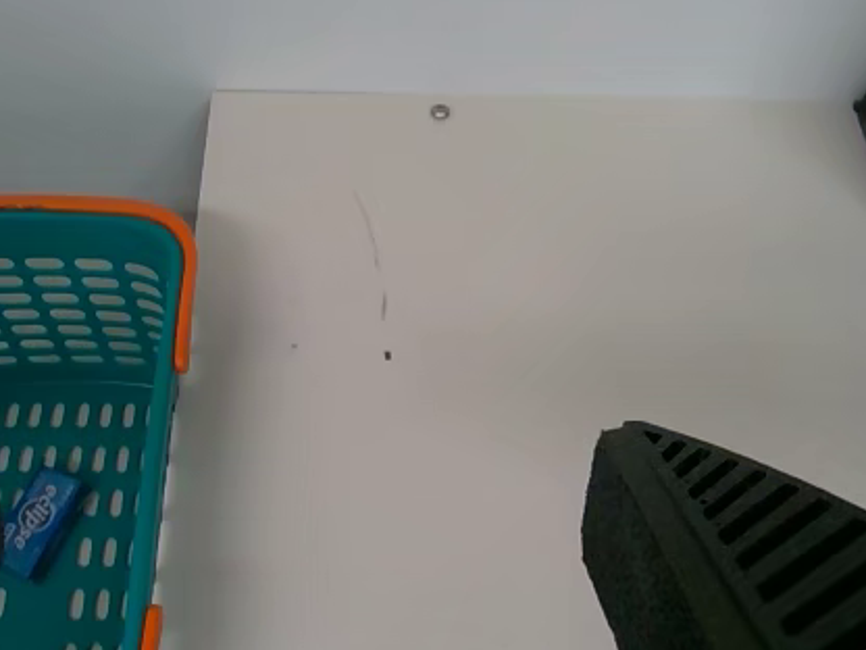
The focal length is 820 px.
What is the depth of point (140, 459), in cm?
62.1
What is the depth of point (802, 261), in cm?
53.5
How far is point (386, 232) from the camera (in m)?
0.540
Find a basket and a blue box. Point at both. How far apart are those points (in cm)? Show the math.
Basket: at (23, 319), depth ~ 59.0 cm
Blue box: at (42, 517), depth ~ 57.7 cm
Difference across the image ~ 14.3 cm
Depth difference = 59.0 - 57.7 = 1.3 cm
Straight-line distance = sqrt(difference across the image**2 + depth difference**2) = sqrt(14.3**2 + 1.3**2) = 14.4 cm
